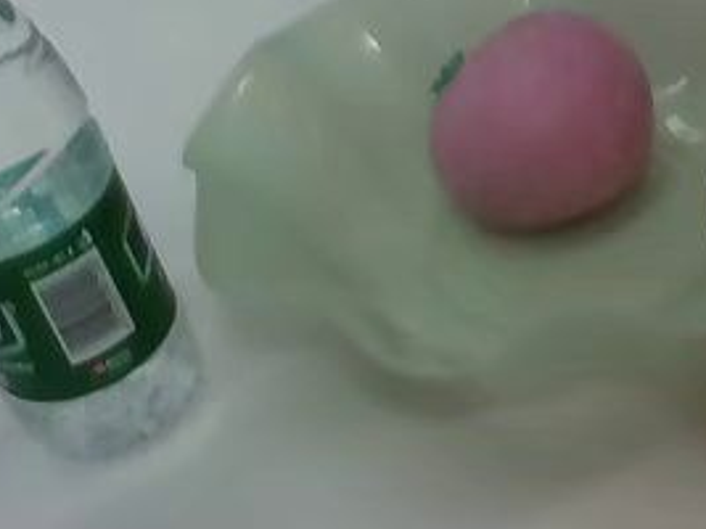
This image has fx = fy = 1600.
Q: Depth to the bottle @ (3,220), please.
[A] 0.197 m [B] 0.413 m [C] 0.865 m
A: B
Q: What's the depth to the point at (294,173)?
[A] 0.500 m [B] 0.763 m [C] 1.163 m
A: A
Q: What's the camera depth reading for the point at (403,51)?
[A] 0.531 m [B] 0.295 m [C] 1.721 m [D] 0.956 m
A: A
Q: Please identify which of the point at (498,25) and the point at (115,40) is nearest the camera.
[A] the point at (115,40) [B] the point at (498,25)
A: B
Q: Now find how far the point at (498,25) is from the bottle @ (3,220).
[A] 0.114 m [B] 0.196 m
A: B
